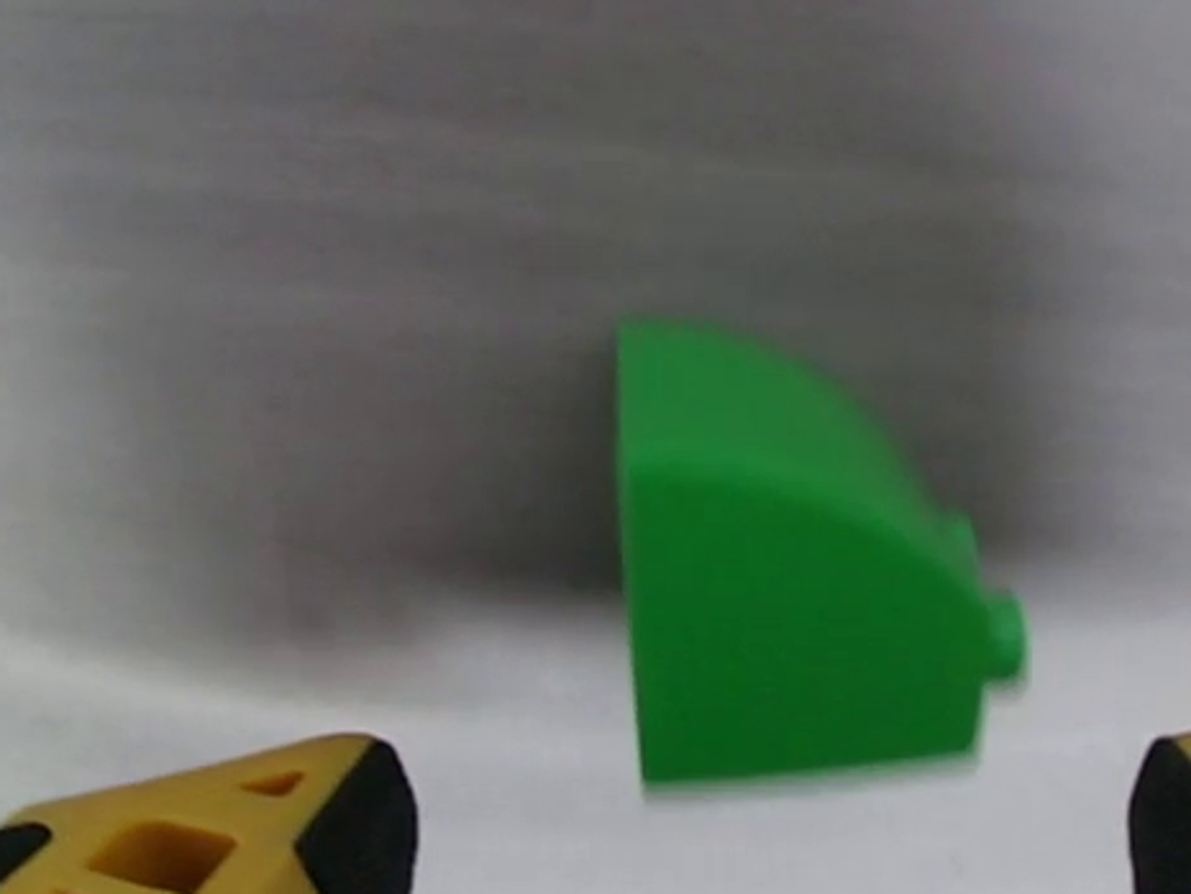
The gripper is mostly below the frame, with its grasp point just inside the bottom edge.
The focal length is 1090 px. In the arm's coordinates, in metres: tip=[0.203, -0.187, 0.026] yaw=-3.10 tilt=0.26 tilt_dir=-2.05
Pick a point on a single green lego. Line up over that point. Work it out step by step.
Single green lego: pixel (795, 590)
Going straight down, the gripper lands at: (730, 688)
Offset right in the picture ≈ 0.000 m
Offset up in the picture ≈ 0.030 m
Picture right, in the arm's axes = (cos(yaw), sin(yaw)) = (cos(-3.10), sin(-3.10)) = (-0.999, -0.042)
Picture up, in the arm's axes = (-sin(yaw), cos(yaw)) = (0.042, -0.999)
Move = offset right * picture right + offset up * picture up = 0.000 * (-0.999, -0.042) + 0.030 * (0.042, -0.999) = (0.001, -0.030) m
Goal = tip + move = (0.203, -0.187) + (0.001, -0.030) = (0.204, -0.217) m
Distance to move = sqrt(0.001^2 + (-0.030)^2) = 0.030 m
Already lined up (within 0.02 m)? 0.030 >= 0.02, so no
